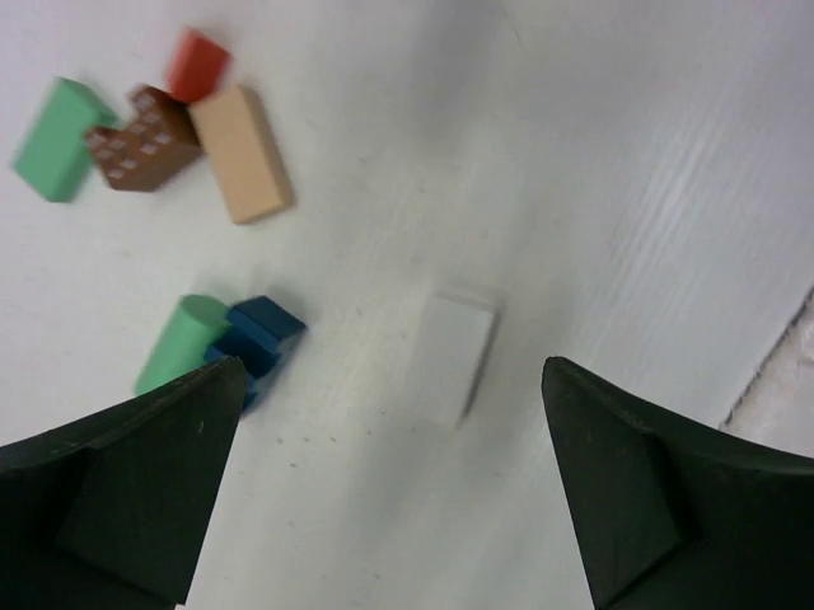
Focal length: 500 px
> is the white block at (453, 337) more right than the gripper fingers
yes
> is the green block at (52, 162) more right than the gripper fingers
no
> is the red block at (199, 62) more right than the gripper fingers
no
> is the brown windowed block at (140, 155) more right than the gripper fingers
no
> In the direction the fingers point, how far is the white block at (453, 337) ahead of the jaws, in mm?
72 millimeters
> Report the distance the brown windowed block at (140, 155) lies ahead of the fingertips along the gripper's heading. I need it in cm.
12.9 centimeters
